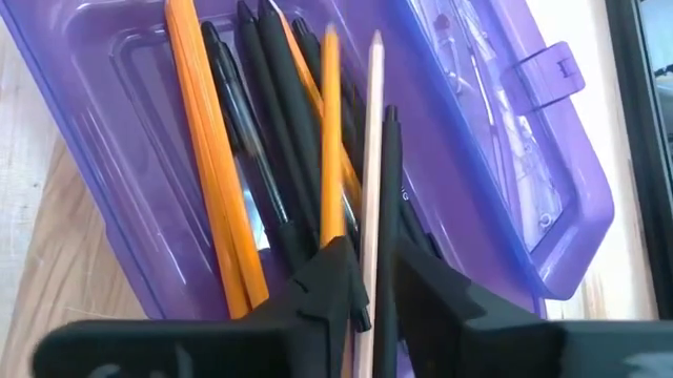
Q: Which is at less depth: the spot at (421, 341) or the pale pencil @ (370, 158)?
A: The spot at (421, 341).
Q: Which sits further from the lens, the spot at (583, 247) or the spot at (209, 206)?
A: The spot at (583, 247).
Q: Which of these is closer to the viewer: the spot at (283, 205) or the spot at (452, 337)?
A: The spot at (452, 337).
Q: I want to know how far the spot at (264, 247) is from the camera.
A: 139 mm.
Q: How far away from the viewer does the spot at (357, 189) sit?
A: 154 mm.
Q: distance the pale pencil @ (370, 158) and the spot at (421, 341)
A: 88 mm.
